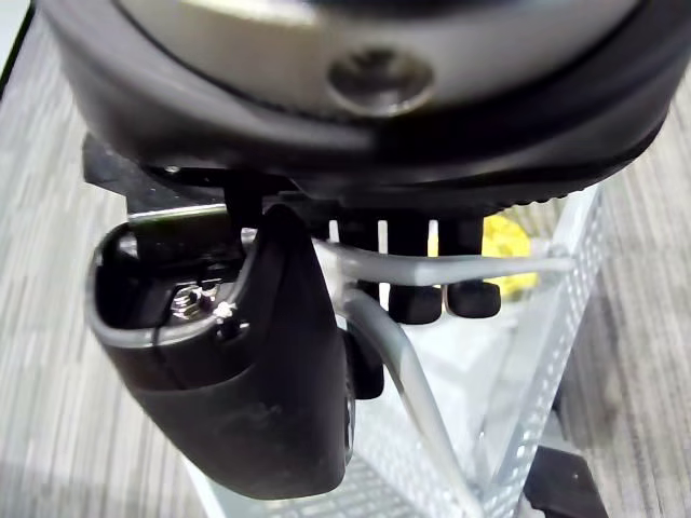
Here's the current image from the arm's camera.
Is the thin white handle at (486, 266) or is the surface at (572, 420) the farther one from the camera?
the surface at (572, 420)
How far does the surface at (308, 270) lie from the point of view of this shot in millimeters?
66mm
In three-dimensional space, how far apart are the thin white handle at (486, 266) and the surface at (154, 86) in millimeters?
109mm
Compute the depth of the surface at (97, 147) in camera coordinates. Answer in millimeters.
66mm
